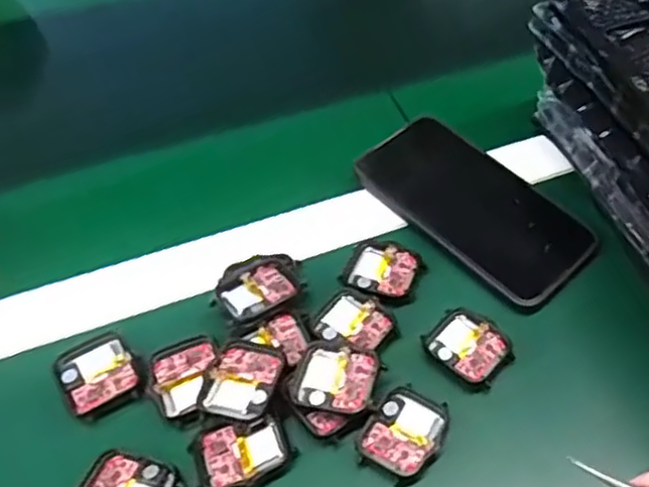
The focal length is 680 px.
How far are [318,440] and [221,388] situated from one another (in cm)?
5.7

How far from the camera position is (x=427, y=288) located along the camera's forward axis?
1.349 feet

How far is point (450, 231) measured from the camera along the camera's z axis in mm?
422

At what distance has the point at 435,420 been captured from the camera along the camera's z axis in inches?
14.05

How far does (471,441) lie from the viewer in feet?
1.166

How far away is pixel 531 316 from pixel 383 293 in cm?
8.9

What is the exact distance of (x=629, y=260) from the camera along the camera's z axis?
0.402 meters

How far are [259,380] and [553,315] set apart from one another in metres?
0.170

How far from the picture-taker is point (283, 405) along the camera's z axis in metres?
0.375

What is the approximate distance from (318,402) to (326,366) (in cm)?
2.0

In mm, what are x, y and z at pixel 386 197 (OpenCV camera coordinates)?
(43, -31, 450)

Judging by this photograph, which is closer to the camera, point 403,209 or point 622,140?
point 622,140

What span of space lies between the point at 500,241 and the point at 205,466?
0.205 m

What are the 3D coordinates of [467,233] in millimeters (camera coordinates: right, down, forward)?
(91, -6, 418)

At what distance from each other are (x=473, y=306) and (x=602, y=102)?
0.464 feet

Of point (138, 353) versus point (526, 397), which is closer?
point (526, 397)

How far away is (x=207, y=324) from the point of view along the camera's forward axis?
413mm

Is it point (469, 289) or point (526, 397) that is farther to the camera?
point (469, 289)

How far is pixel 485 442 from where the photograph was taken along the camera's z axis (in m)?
0.355

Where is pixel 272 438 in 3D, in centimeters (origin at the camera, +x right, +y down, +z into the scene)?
(-2.2, 9.9, 36.7)

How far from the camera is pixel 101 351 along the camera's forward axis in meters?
0.414
